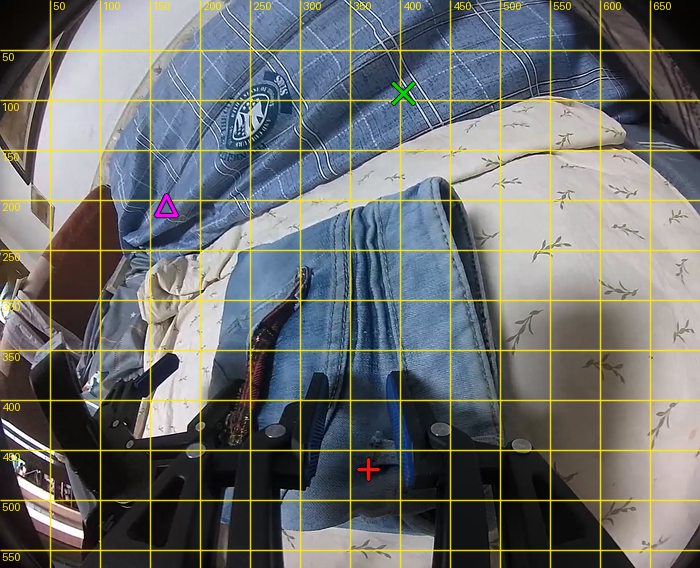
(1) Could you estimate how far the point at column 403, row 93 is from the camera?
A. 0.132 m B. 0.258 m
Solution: B
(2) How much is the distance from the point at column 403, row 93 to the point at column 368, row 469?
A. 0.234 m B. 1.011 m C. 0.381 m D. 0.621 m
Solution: C
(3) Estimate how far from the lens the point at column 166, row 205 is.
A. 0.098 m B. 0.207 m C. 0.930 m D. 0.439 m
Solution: D
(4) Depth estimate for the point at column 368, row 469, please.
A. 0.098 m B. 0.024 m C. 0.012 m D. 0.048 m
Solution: A
